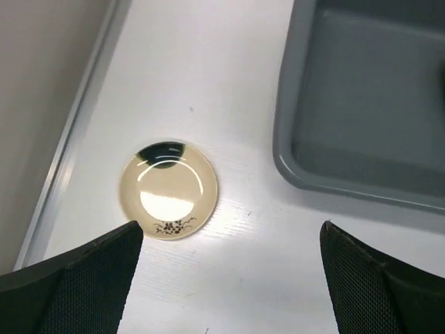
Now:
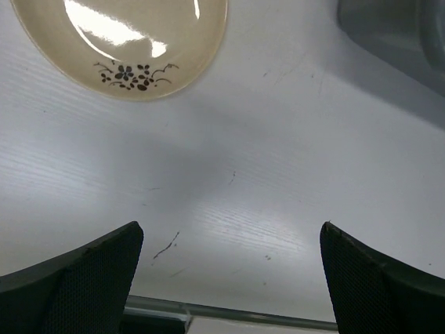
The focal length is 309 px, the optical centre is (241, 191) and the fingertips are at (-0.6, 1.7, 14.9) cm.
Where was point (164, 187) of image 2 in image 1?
[196, 293]
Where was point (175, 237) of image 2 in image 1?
[206, 333]
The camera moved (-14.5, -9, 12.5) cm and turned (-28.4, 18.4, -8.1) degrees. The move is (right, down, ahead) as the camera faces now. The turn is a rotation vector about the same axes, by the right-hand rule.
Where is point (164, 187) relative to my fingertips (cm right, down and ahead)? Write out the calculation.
Match in image 1: (196, 293)
Lens distortion: small
With the camera's turn undone = (196, 293) rotated by (28.4, -18.4, 8.1) degrees = (83, 122)
Shift in x = 83 - 164 = -81 px
Pixels from centre = 83 - 241 = -158 px
Depth = (focal length * move right - pixels from centre * move ahead) / shift = (309 * (-14.5) - (-158) * 12.5) / (-81) = (-4480.5 - (-1975)) / (-81) = -2505.5 / (-81) = 30.9 cm
Right of the camera = (x - centre x) * depth / focal length = (164 - 241) * 30.9 / 309 = -7.7 cm
Down from the camera = (y - centre y) * depth / focal length = (187 - 191) * 30.9 / 309 = -0.4 cm
Offset = (right, down, depth) - fingertips = (-7.7, -0.4, 30.9) - (-0.6, 1.7, 14.9) = (-7.1, -2.1, 16.0) cm
Would the fingertips close on that exact spot? no
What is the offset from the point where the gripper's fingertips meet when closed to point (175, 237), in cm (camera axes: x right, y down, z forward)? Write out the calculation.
Match in image 1: (206, 333)
Lens distortion: small
With the camera's turn undone = (206, 333) rotated by (28.4, -18.4, 8.1) degrees = (95, 162)
Shift in x = 95 - 175 = -80 px
Pixels from centre = 95 - 241 = -146 px
Depth = (focal length * move right - pixels from centre * move ahead) / shift = (309 * (-14.5) - (-146) * 12.5) / (-80) = (-4480.5 - (-1825)) / (-80) = -2655.5 / (-80) = 33.2 cm
Right of the camera ≈ -7.1 cm
Down from the camera ≈ 5.1 cm
Offset = (right, down, depth) - fingertips = (-7.1, 5.1, 33.2) - (-0.6, 1.7, 14.9) = (-6.5, 3.4, 18.3) cm
Would the fingertips close on that exact spot? no
